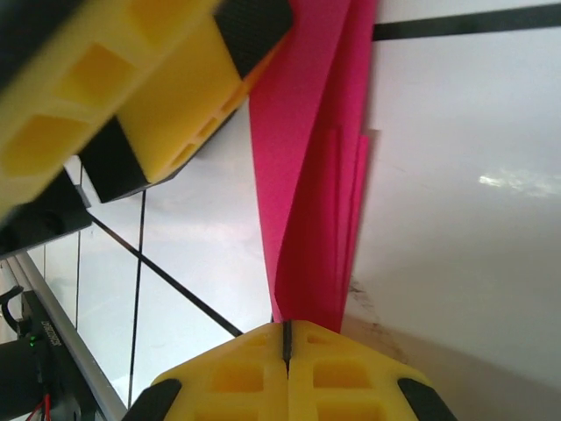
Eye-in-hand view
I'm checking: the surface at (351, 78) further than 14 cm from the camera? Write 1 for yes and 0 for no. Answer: 0
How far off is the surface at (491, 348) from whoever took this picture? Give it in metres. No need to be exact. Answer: Looks like 0.07 m.
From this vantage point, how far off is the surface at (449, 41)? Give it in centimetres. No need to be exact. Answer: The surface at (449, 41) sits about 7 cm away.
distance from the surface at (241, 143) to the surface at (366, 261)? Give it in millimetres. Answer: Roughly 60 mm in a straight line.
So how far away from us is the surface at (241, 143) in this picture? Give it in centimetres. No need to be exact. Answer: The surface at (241, 143) sits about 12 cm away.
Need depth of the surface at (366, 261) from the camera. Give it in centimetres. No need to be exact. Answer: Estimated at 9 cm.
